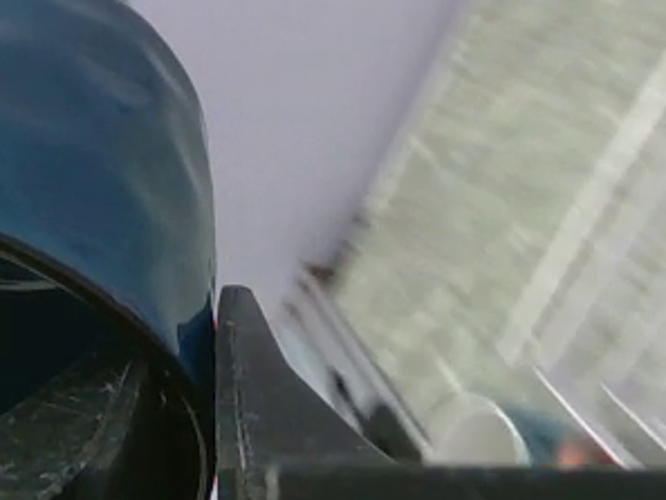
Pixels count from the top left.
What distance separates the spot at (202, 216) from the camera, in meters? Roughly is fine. Approx. 0.14 m.
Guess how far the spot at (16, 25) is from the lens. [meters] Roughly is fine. Approx. 0.13 m.
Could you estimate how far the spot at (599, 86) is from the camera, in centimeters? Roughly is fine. Approx. 65 cm.
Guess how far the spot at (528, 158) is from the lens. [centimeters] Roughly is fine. Approx. 69 cm.
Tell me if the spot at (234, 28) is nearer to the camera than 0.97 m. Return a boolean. True
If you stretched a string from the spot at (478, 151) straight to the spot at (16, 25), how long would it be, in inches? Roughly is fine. Approx. 25 in.
